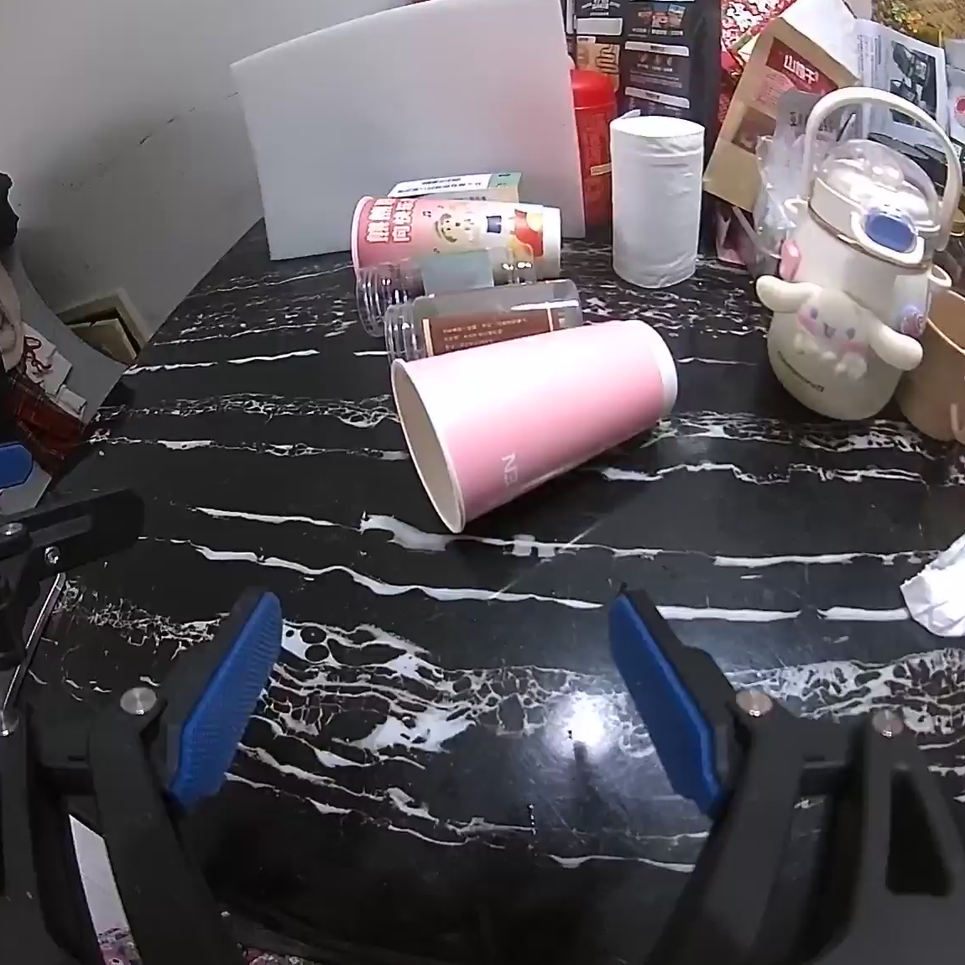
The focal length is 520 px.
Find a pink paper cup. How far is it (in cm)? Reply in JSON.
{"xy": [535, 420], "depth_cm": 22.7}
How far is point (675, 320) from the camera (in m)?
0.355
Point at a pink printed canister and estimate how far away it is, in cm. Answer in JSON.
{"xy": [456, 232], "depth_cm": 37.7}
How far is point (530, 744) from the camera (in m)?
0.193
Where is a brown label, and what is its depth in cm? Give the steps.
Location: (486, 327)
Edge pixels: (425, 337), (553, 316)
Apparent size = sqrt((553 - 425)^2 + (337 - 316)^2) = 130 px
True size: about 7.8 cm
Distance from the camera = focal length * true size / apparent size = 520 * 7.8 / 130 = 31.2 cm
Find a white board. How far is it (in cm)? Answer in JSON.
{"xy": [413, 118], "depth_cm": 41.3}
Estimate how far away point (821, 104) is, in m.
0.167
